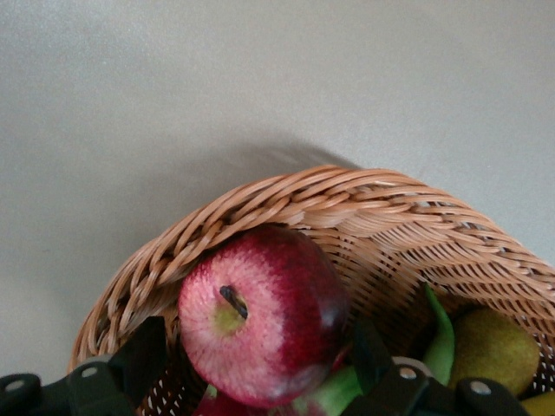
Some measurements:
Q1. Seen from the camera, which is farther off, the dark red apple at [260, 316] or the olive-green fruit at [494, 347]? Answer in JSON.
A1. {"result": "olive-green fruit"}

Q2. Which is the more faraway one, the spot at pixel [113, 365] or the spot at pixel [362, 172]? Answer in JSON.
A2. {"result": "spot at pixel [362, 172]"}

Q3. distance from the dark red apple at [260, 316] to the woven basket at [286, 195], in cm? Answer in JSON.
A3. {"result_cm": 4.9}

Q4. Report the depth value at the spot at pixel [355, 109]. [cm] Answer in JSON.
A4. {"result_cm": 19.8}

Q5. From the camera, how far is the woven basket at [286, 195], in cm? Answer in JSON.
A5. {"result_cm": 13.8}

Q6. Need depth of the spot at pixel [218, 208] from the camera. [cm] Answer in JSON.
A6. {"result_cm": 13.4}

